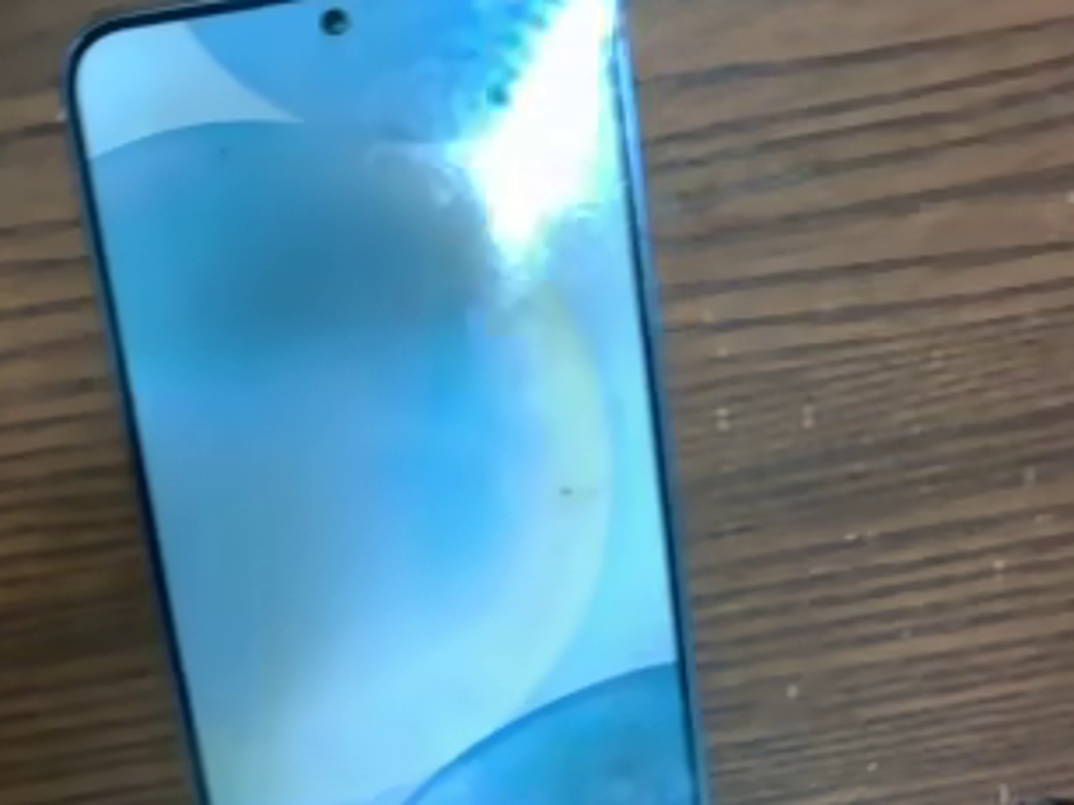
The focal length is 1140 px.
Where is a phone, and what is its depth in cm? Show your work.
Position in the image: (383, 498)
Edge pixels: (150, 552), (665, 471)
Apparent size = √((665 − 150)² + (552 − 471)²) = 521 px
True size ≈ 7.5 cm
Depth = focal length × true size / apparent size = 1140 × 7.5 / 521 = 16.4 cm
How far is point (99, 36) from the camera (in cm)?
15.5
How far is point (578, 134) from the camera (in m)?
0.156
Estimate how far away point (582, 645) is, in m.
0.166
